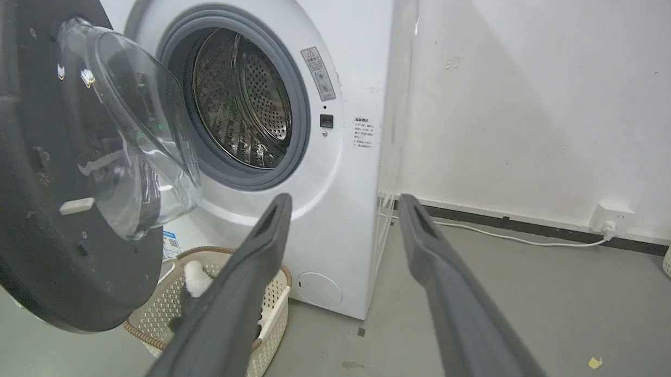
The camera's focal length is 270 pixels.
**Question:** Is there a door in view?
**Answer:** yes

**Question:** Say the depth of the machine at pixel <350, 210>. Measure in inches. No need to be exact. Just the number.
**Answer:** 19

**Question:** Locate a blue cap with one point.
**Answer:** blue cap not visible

